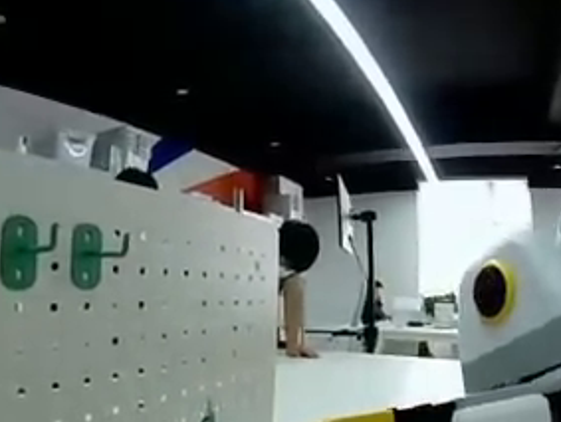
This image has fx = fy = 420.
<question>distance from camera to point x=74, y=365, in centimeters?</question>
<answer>23.3 cm</answer>
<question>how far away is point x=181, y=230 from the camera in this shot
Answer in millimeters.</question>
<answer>345 mm</answer>
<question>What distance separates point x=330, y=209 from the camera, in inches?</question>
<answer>227.3 in</answer>
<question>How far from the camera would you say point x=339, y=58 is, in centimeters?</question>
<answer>331.9 cm</answer>
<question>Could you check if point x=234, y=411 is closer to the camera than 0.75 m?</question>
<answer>yes</answer>
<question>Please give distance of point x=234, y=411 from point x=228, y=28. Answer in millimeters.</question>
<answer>2887 mm</answer>
